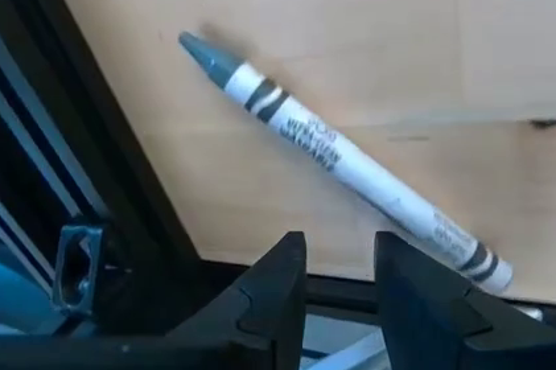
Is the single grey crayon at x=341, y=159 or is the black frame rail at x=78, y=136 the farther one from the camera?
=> The black frame rail
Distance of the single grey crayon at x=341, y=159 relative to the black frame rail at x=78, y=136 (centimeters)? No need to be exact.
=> 8 centimeters
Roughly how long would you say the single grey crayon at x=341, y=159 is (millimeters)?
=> 100 millimeters
